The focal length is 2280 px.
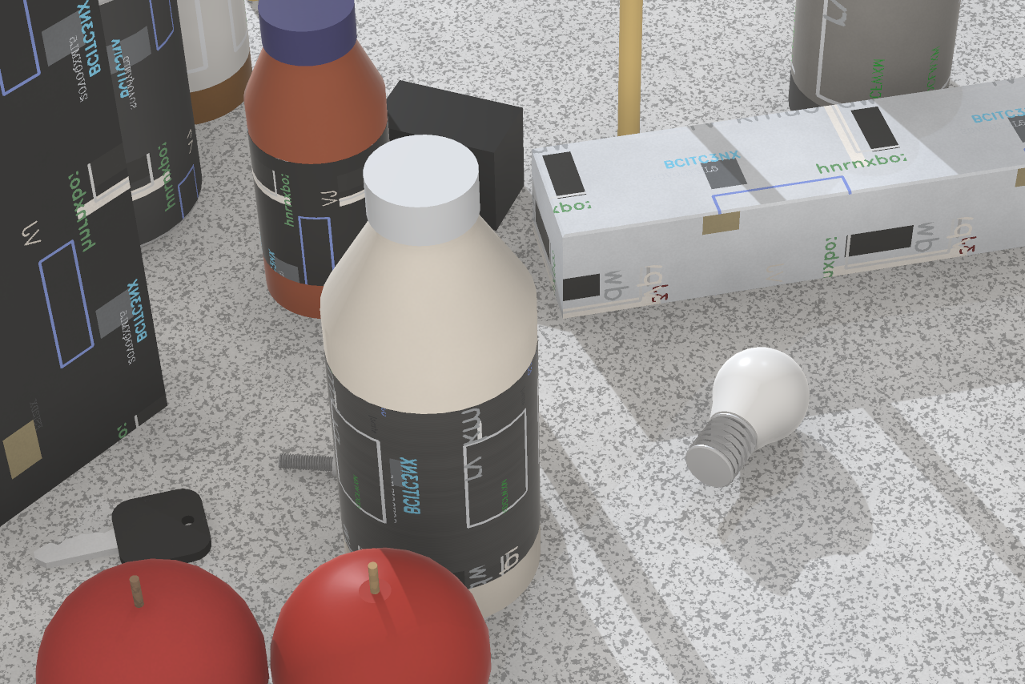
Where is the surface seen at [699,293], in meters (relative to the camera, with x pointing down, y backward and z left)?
(-0.016, -0.770, -0.063)

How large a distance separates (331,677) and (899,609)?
0.582 feet

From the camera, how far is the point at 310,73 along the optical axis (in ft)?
2.32

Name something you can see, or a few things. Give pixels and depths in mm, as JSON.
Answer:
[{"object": "bulb", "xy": [748, 412], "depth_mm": 698}, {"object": "key", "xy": [141, 533], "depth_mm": 694}]

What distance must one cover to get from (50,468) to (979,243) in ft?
1.05

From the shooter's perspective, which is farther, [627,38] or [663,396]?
[627,38]

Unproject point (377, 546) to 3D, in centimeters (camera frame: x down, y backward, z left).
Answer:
(5.9, -65.4, 3.9)

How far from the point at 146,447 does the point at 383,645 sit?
15.9cm

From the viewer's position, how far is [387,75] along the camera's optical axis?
34.17 inches

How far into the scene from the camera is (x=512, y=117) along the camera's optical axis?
79.0cm

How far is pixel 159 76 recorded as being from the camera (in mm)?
757

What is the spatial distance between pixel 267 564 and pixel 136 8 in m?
0.19

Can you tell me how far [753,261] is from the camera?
765 millimetres

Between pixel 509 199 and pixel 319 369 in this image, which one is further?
pixel 509 199

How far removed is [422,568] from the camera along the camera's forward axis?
2.023 ft

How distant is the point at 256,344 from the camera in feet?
2.49

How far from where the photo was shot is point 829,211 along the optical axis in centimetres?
75.7

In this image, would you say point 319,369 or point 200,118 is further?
point 200,118
